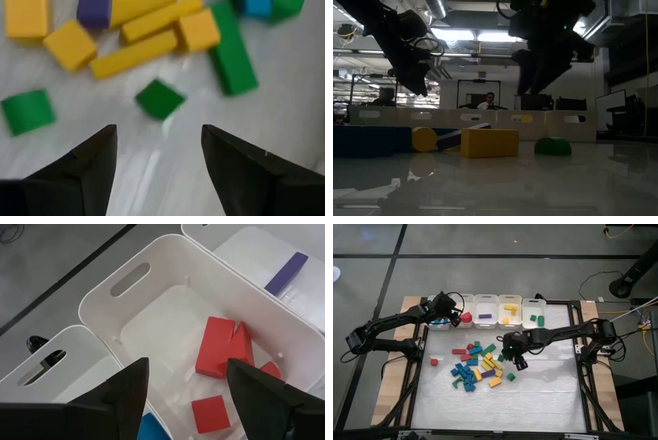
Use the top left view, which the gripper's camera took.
Could you work out how far sideways the hand needs to shift to line up with the small green cube located at [158, 98] (inches)? Digits only. Positive means right.
+0.3

how far do I still have to push forward to be even with the small green cube located at [158, 98]
Measure in inches. Digits only.
3.2

